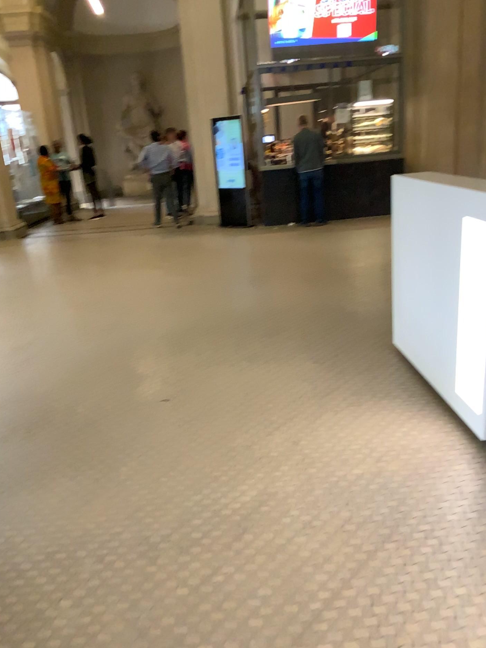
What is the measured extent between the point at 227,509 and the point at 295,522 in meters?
0.29

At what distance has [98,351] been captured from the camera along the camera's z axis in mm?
4184

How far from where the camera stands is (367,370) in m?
3.51

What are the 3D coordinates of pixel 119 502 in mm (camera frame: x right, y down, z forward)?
(-535, 769, 2378)

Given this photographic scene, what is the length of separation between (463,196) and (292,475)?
4.71 ft

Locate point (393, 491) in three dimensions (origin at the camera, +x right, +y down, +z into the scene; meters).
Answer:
(0.63, 0.71, 2.31)

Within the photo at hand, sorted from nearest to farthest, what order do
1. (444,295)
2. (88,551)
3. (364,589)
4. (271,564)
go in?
(364,589)
(271,564)
(88,551)
(444,295)

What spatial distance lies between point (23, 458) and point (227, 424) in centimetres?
105

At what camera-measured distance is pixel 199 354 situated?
399 centimetres

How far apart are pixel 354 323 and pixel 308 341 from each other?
53 centimetres

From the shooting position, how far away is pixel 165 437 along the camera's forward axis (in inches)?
113

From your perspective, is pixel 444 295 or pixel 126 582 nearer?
pixel 126 582

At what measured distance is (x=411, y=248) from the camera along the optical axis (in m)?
3.05

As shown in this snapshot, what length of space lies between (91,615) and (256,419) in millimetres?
1393

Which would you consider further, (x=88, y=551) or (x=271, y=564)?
(x=88, y=551)

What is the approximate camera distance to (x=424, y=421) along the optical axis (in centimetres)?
283

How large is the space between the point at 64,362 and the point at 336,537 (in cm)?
261

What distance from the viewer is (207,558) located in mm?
2018

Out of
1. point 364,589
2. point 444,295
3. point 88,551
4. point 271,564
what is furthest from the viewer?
point 444,295

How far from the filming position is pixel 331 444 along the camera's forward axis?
2692 mm

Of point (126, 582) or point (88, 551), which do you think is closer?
point (126, 582)

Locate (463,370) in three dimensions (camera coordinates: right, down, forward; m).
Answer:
(1.03, 0.22, 2.56)

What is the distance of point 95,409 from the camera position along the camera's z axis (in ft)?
10.7
